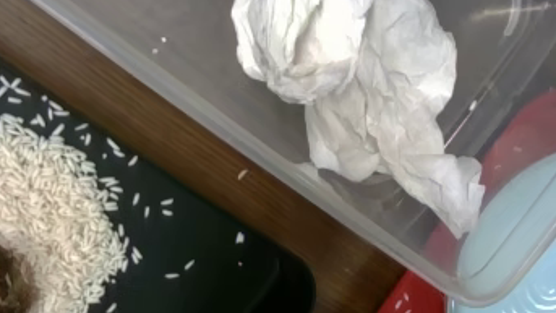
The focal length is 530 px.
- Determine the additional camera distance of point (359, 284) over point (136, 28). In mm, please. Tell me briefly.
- Looks like 54 mm.
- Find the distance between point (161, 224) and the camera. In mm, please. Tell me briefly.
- About 276 mm.
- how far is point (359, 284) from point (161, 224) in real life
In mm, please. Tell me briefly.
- About 119 mm, straight-line.
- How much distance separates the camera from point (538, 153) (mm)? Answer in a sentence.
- I'd estimate 236 mm.
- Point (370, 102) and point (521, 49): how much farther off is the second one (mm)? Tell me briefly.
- 38 mm more distance.
